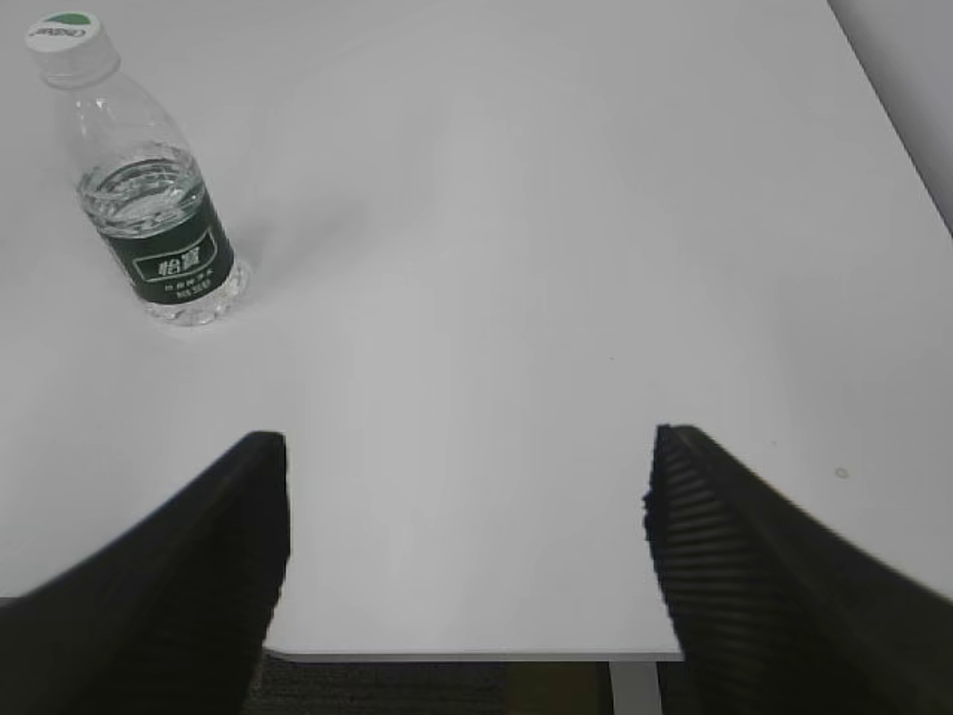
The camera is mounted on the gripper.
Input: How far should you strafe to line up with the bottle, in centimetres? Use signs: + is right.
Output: -15.6
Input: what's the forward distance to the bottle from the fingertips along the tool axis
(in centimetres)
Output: 25.7
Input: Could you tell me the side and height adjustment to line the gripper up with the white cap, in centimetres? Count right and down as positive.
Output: -16.1, -5.2
